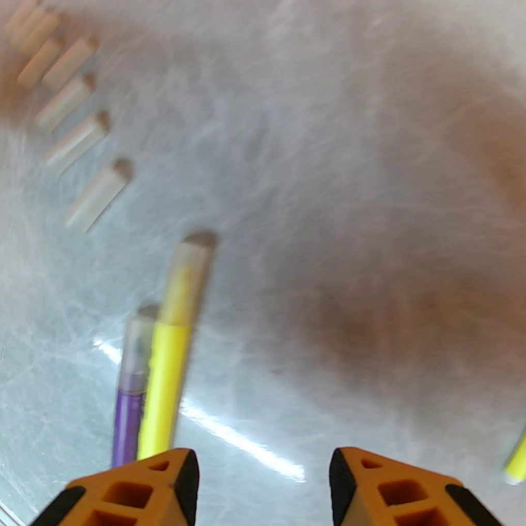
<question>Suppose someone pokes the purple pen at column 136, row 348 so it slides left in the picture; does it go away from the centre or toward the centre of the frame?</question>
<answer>Away from the centre</answer>
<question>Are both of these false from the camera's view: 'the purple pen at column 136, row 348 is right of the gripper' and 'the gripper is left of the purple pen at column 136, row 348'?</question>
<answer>Yes</answer>
